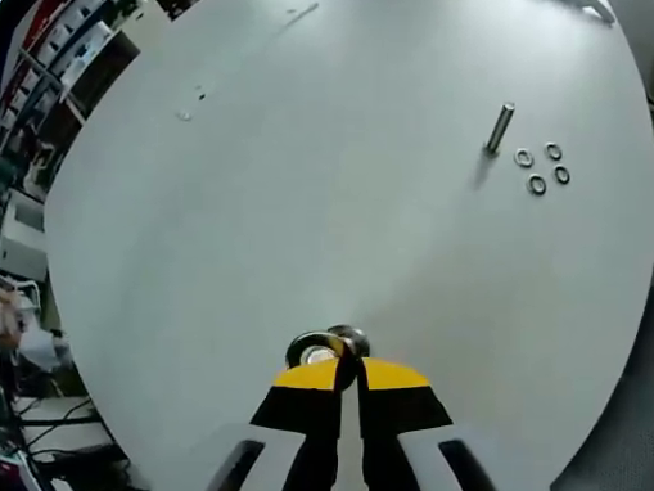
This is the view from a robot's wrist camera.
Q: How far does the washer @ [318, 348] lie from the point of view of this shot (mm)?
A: about 131mm
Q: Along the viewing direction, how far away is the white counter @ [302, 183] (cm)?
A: about 23.1cm
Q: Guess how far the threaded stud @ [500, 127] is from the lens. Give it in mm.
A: about 160mm
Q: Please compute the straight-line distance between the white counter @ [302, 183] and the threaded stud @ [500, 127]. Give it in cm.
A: about 17.0cm
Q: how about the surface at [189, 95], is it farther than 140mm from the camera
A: yep
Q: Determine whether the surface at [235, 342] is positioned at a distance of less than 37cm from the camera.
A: yep
